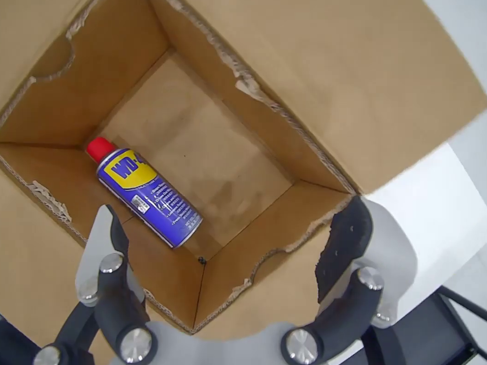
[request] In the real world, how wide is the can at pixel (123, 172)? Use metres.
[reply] 0.06
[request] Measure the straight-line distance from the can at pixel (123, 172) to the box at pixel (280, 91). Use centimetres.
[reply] 23
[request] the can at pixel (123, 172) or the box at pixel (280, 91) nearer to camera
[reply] box
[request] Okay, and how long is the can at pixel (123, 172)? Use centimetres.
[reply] 19
